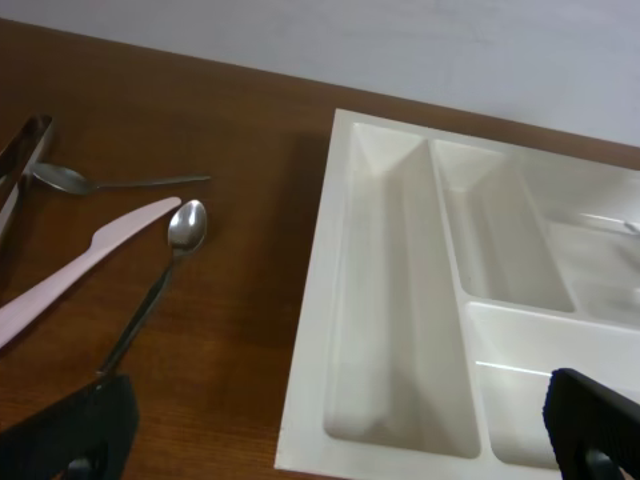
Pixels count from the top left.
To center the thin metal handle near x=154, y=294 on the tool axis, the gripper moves 122 millimeters to the left and 81 millimeters down.
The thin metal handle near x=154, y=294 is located 220 millimeters from the end effector's fingertips.
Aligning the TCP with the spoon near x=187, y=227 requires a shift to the left.
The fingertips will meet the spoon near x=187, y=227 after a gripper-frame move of 111 millimeters to the left, 54 millimeters down and 209 millimeters forward.
